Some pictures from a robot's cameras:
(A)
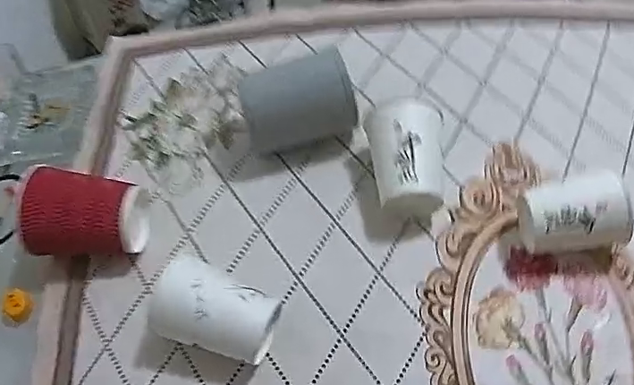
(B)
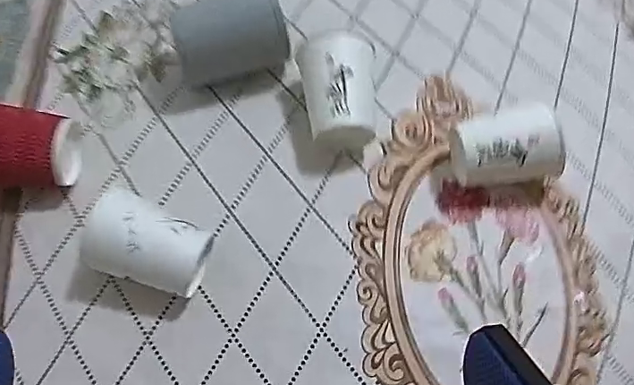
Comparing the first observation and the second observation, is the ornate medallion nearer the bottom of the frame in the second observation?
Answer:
No.
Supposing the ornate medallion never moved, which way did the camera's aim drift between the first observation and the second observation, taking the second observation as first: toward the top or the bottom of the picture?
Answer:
The top.
